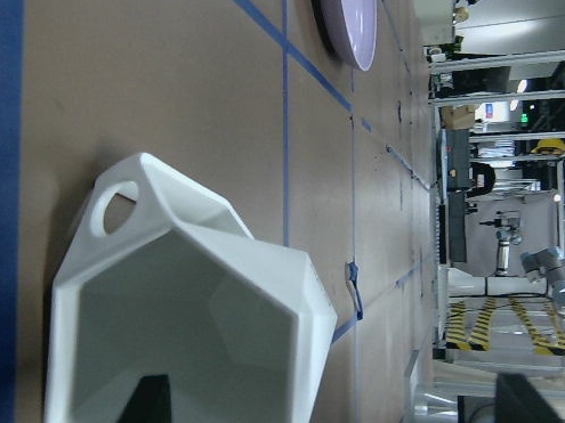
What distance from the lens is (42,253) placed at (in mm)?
157

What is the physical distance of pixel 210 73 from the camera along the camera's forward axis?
263 mm

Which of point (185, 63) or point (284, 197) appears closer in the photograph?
point (185, 63)

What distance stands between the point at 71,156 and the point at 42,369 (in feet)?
0.21

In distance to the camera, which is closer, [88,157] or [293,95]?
[88,157]

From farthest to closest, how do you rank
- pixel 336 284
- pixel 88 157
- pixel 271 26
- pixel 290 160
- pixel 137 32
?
pixel 336 284 > pixel 290 160 > pixel 271 26 > pixel 137 32 > pixel 88 157

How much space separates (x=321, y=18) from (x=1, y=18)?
1.210 feet

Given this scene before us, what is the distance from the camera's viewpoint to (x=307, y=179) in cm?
42.7

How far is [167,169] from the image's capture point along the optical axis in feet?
0.63

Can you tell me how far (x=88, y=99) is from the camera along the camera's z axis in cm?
17.7

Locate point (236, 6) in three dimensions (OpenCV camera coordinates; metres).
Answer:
(-0.026, -0.116, 0.295)

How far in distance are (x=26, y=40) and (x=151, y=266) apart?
0.07m

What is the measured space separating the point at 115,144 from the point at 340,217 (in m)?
0.37

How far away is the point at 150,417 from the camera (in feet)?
0.42

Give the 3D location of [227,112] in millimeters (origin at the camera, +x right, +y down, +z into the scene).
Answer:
(-29, -53, 282)

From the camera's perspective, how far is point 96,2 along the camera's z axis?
181mm

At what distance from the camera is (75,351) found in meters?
0.16

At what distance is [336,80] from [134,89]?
0.35 m

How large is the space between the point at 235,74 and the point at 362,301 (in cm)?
41.4

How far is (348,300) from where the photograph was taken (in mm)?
571

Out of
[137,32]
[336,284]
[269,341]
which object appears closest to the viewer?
[269,341]

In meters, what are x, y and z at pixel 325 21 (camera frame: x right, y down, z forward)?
(0.038, -0.168, 0.459)

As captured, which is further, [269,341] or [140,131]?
[140,131]
